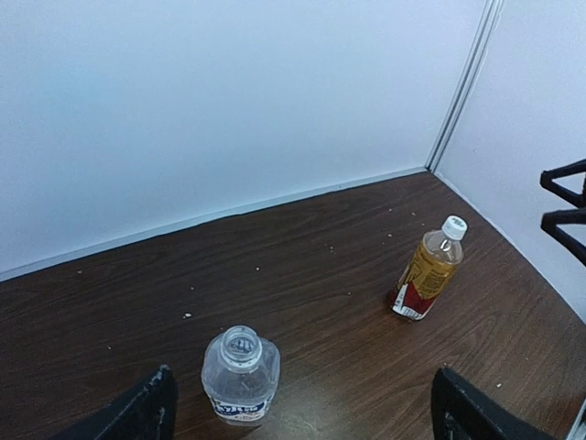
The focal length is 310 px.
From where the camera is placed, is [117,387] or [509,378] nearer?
[117,387]

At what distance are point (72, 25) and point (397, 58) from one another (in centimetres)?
58.7

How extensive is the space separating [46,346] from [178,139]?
38.3 centimetres

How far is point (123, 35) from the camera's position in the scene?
0.30 m

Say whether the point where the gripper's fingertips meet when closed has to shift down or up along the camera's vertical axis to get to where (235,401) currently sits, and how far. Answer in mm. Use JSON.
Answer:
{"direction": "down", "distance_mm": 87}

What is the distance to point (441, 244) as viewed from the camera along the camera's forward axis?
38.2 centimetres

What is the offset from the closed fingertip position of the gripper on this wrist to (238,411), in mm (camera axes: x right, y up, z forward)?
(-56, -108, 145)

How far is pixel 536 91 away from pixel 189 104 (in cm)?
76.5

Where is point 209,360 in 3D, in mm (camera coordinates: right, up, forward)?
(-74, -106, 226)

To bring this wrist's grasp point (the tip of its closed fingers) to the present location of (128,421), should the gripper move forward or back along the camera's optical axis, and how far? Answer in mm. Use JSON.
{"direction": "back", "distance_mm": 31}

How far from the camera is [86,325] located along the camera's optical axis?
0.36 meters

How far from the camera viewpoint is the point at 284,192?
65.6cm

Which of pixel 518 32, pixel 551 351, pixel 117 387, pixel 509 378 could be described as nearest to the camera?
pixel 117 387

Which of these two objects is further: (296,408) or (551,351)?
(551,351)

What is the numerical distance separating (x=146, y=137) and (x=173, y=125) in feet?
0.15

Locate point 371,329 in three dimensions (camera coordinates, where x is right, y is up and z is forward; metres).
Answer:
(0.107, -0.153, 0.447)

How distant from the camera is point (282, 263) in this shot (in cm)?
51.5

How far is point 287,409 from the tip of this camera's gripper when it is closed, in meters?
0.30

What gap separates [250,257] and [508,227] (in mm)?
685

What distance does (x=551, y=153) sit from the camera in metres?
0.56

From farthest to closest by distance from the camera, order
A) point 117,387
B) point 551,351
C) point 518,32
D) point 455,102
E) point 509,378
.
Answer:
point 455,102 > point 518,32 > point 551,351 > point 509,378 > point 117,387

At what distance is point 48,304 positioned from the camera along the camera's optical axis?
1.206 ft

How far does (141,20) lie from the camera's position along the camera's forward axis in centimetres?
30.4

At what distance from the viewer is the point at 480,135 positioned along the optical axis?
28.69 inches

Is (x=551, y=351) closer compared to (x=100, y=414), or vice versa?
(x=100, y=414)

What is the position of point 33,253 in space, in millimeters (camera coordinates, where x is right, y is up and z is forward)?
(-479, -43, 407)

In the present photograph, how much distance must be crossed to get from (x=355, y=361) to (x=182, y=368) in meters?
0.24
